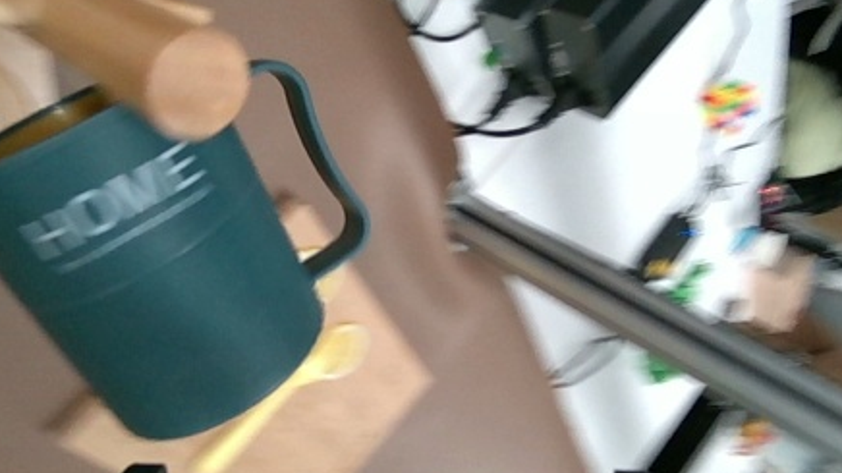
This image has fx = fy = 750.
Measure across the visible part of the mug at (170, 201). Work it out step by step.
Real size ≈ 10.0 cm
Edges: (80, 90), (300, 360)
Size in the image = √((300 − 80)² + (360 − 90)²) = 348 px
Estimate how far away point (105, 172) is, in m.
0.178
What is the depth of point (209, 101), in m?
0.166
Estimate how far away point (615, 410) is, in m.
1.395
